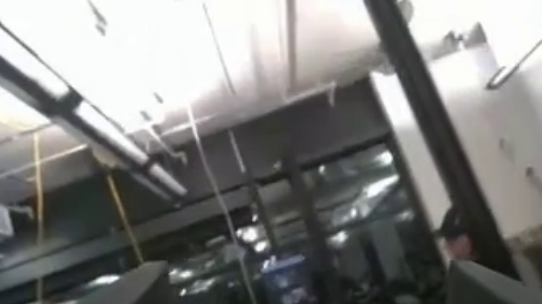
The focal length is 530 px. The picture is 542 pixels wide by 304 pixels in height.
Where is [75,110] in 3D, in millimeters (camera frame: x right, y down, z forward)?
(-924, -191, 2485)

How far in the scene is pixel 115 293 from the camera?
0.278 ft

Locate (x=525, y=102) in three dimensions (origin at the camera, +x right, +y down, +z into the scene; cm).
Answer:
(205.2, -39.2, 427.5)

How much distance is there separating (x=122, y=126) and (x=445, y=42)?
112.43 inches

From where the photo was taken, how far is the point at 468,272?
97mm

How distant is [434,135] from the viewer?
2.398 ft

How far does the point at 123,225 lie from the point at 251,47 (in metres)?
1.99

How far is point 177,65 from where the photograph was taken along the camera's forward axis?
12.702ft

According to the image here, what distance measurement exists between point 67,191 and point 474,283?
516.3 cm

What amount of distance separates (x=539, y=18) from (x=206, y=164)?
2.95m

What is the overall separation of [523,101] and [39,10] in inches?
141.55

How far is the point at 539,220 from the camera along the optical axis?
4.05m

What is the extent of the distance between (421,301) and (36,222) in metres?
3.94

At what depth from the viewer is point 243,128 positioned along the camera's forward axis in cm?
488.6

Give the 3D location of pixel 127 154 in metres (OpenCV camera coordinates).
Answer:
(-0.894, 0.020, 3.258)

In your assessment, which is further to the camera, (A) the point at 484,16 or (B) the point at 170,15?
(A) the point at 484,16

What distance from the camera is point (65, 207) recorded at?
15.776 ft

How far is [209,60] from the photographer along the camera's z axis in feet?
12.97

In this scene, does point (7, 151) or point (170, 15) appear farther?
point (7, 151)

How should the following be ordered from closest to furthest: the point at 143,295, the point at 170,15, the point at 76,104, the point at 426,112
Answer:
the point at 143,295 < the point at 426,112 < the point at 76,104 < the point at 170,15

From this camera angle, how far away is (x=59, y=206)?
189.80 inches

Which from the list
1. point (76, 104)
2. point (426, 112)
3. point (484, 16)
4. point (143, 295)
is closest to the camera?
point (143, 295)

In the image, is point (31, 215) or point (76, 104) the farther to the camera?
point (31, 215)
